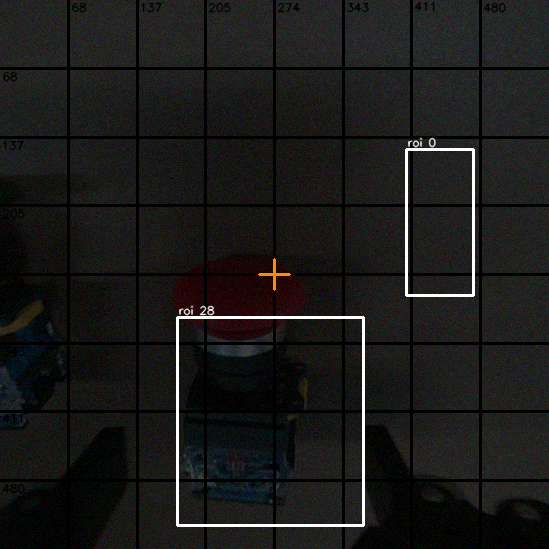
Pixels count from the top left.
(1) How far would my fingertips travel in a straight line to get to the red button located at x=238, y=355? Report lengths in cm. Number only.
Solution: 5.1
